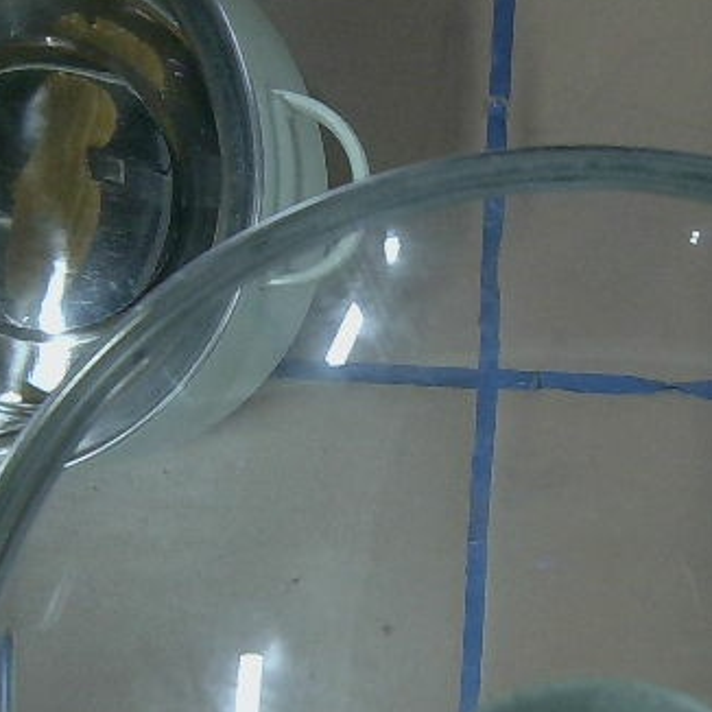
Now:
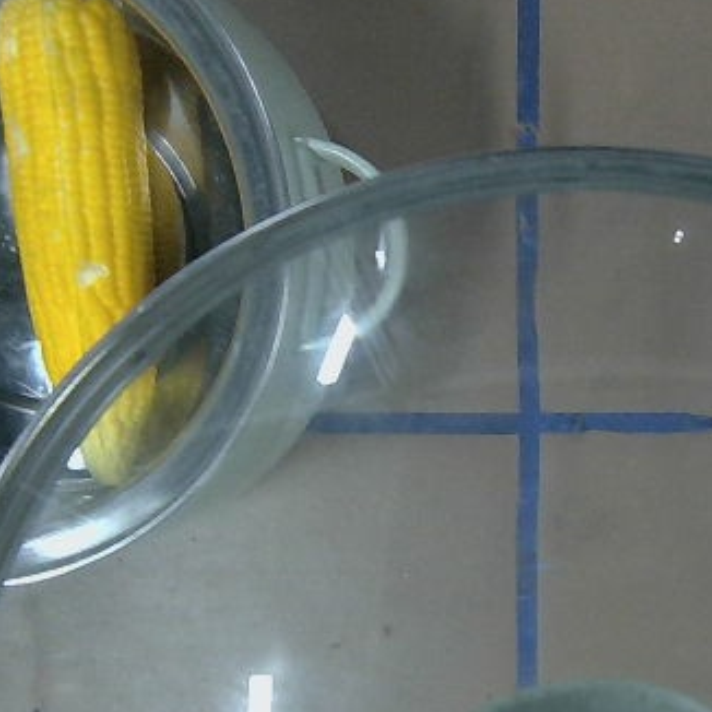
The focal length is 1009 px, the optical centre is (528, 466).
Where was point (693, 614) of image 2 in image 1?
[635, 571]
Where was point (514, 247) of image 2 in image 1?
[481, 213]
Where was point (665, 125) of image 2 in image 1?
[627, 104]
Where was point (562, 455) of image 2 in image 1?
[518, 411]
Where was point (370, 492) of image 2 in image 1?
[334, 438]
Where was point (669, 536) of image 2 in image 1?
[616, 494]
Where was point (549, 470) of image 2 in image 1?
[504, 426]
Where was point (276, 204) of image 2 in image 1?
[248, 142]
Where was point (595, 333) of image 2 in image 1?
[553, 297]
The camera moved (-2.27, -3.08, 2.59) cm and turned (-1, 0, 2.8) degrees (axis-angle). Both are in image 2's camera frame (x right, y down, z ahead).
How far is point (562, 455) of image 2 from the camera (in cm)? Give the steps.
Same point in image 1: (518, 411)
Lens distortion: small
Without the rotation = (518, 411) rotated by (1, 0, -2.8) degrees = (515, 394)
Disparity in y = 394 − 455 = -61 px
Pixels from centre = 394 − 466 = -72 px
Depth = (focal length × move down − pixels from centre × move ahead) / disparity = (1009 × (-3.08) − (-72) × 2.59) / (-61) = (-3107.72 − (-186.48)) / (-61) = -2921.24 / (-61) = 47.9 cm
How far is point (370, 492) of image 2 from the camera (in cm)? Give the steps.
Same point in image 1: (334, 438)
Lens distortion: small
Without the rotation = (334, 438) rotated by (1, 0, -2.8) degrees = (332, 430)
Disparity in y = 430 − 492 = -62 px
Pixels from centre = 430 − 466 = -36 px
Depth = (focal length × move down − pixels from centre × move ahead) / disparity = (1009 × (-3.08) − (-36) × 2.59) / (-62) = (-3107.72 − (-93.24)) / (-62) = -3014.48 / (-62) = 48.6 cm
